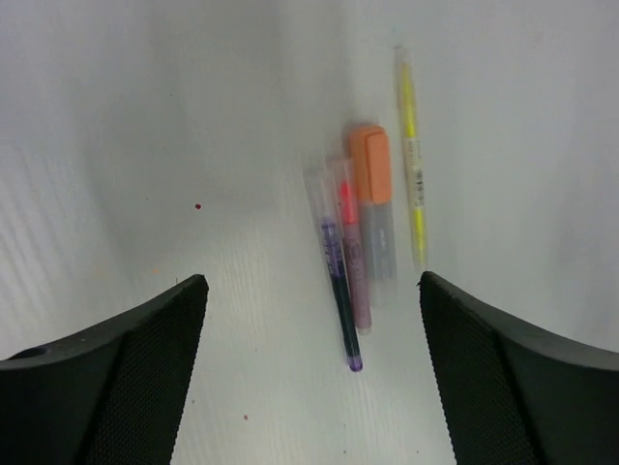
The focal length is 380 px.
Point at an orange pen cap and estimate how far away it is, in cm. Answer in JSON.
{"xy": [368, 140], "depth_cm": 21.8}
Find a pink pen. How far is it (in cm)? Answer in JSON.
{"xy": [340, 165], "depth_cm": 22.9}
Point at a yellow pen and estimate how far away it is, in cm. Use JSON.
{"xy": [402, 53], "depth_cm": 23.4}
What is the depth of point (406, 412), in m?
0.311
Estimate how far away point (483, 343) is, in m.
0.092
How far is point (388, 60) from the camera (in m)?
0.230
